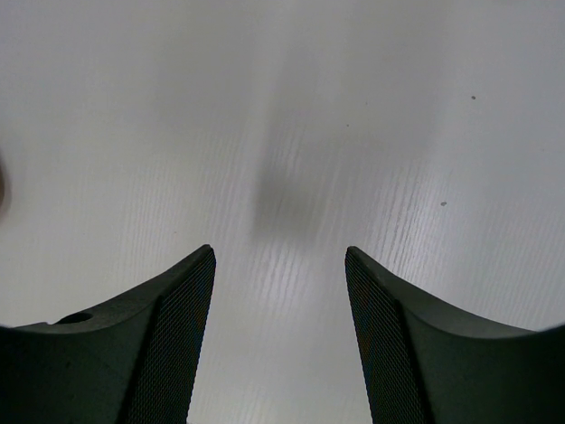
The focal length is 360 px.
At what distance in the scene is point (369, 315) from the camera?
4.18 inches

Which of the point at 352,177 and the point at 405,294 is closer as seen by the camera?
the point at 405,294

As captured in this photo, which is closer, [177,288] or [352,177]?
[177,288]

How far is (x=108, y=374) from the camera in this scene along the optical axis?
0.061 m

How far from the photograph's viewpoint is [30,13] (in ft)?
0.829

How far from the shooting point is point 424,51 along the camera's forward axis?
22.8 cm

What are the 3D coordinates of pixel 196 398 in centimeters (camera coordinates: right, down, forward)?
(-6.9, 15.0, 28.3)

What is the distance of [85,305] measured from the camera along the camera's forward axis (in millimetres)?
282

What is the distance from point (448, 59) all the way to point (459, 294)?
0.522ft

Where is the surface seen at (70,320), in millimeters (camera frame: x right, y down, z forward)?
(-44, 22, 73)

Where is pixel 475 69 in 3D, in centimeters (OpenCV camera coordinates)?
(12.5, -9.2, 22.6)

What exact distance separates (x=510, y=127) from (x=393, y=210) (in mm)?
92

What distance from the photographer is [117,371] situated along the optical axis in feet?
0.210

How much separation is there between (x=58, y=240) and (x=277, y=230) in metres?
0.174

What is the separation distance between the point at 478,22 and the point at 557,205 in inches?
5.14

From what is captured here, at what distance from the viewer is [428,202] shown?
24.1 centimetres

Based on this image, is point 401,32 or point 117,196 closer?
point 401,32

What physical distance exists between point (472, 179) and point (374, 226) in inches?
2.82

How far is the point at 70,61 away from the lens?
10.01 inches

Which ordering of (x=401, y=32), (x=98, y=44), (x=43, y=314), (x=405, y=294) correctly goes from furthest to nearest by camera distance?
(x=43, y=314), (x=98, y=44), (x=401, y=32), (x=405, y=294)

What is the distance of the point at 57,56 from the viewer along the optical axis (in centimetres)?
25.5

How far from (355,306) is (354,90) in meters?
0.160

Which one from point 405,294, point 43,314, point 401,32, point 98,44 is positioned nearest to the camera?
point 405,294
